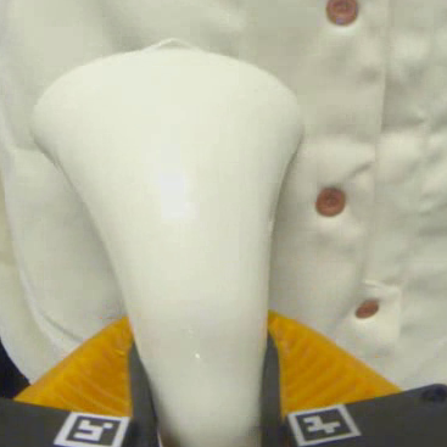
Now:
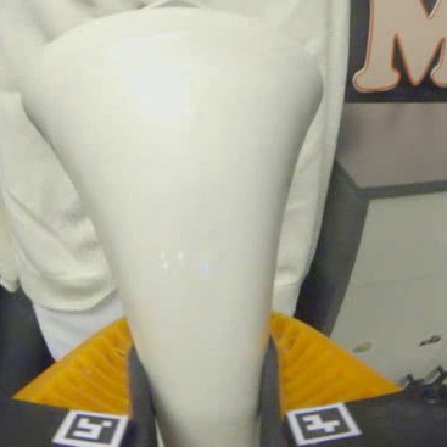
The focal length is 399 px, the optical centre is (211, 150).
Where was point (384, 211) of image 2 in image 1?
out of view
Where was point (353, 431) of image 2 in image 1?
on the gripper
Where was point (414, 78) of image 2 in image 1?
out of view
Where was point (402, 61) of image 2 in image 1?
out of view
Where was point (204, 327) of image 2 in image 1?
moved
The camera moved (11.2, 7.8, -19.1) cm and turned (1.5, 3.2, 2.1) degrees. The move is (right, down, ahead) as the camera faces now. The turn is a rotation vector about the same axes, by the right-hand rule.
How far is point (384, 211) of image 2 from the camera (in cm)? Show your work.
In image 1: out of view, so can't triangulate
Depth by eye ≈ 38.5 cm
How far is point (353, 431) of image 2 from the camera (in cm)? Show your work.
In image 1: it moves with the camera, so can't triangulate
Depth by eye ≈ 5.8 cm
